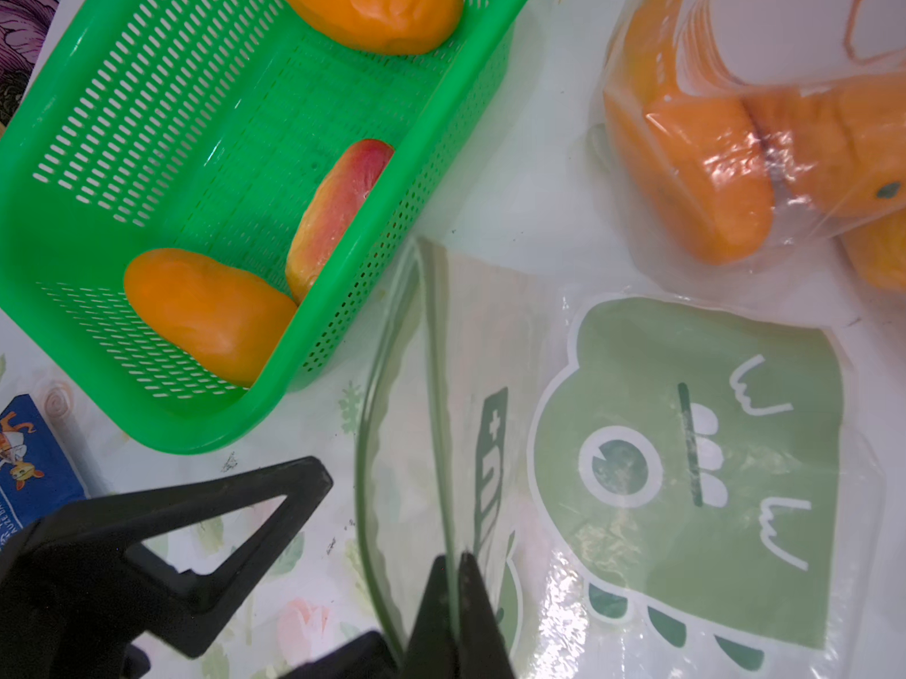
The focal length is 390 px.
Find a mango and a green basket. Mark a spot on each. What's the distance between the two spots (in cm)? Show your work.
Mango: pixel (346, 186), depth ≈ 24.9 cm
Green basket: pixel (189, 117), depth ≈ 30.7 cm
Gap in the image plane ≈ 15.9 cm
Depth gap = 30.7 - 24.9 = 5.8 cm
Distance = √(gap in the image plane² + depth gap²) = √(15.9² + 5.8²) = 16.9 cm
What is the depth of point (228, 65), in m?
0.312
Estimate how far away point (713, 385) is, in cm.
22.2
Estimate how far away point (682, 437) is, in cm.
22.1
